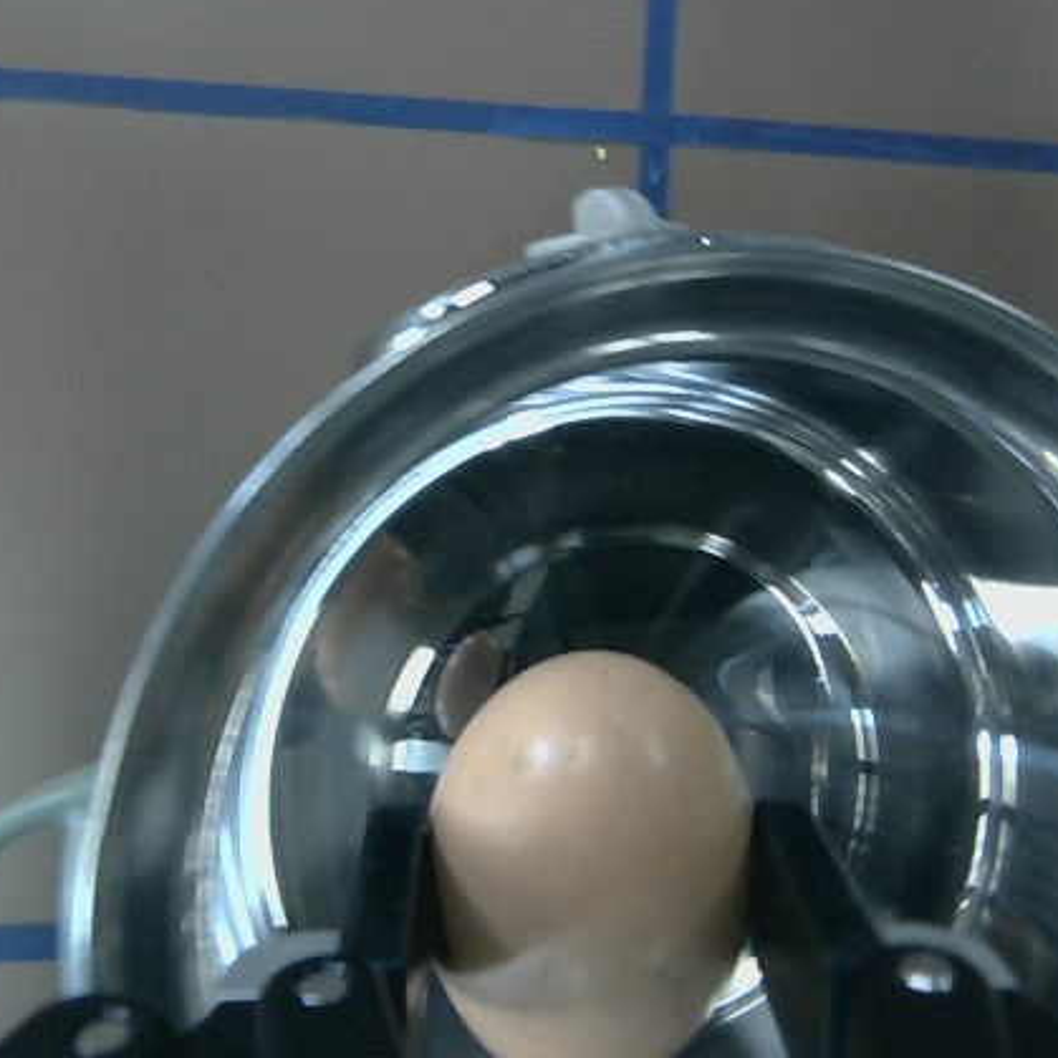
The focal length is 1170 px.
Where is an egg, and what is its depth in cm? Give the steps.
Pixel: (592, 804)
Edges: (433, 854), (746, 854)
Apparent span = 746 - 433 = 313 px
Actual span ≈ 4.1 cm
Depth = focal length · actual span / apparent span = 1170 · 4.1 / 313 = 15.3 cm
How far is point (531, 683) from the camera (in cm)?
15.9
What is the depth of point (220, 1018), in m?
0.11
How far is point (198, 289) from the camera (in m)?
0.34
